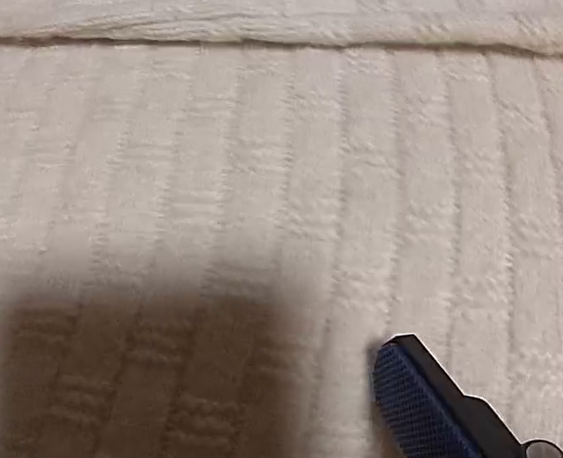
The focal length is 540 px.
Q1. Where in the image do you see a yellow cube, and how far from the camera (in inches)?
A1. I can't answer that: there isn't a yellow cube in the photo.

